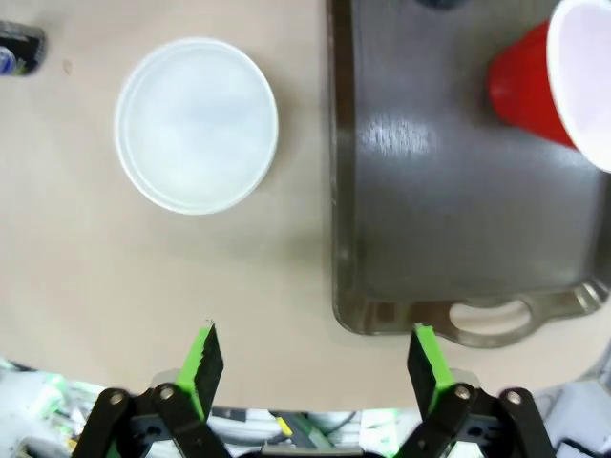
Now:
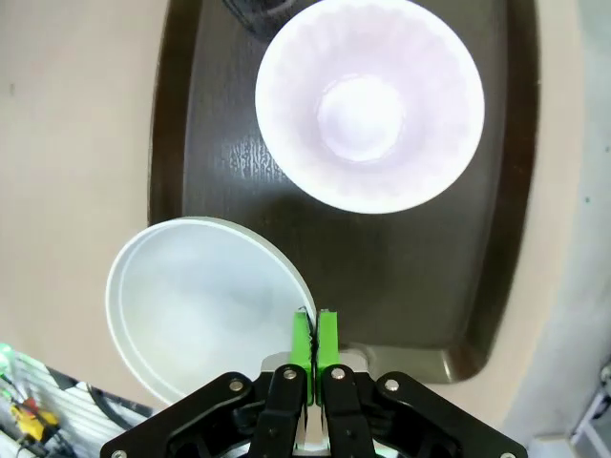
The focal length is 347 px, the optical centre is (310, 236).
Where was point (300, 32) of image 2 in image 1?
[566, 22]
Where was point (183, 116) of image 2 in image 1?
[352, 83]
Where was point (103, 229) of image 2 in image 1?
[243, 220]
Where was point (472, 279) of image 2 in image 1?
[595, 223]
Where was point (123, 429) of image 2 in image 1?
hidden
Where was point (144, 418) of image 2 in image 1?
[238, 422]
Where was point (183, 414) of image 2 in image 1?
on the gripper
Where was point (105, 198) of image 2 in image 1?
[246, 183]
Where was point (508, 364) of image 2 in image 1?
out of view
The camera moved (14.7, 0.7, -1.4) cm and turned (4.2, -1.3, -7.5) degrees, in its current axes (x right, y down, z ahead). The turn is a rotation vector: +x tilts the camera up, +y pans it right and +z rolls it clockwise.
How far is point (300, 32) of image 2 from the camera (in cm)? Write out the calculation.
In image 1: (566, 22)
Lens distortion: too large to triangulate
Depth ≈ 13.2 cm
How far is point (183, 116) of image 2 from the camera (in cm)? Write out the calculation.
In image 1: (352, 83)
Lens distortion: too large to triangulate
Depth ≈ 25.0 cm
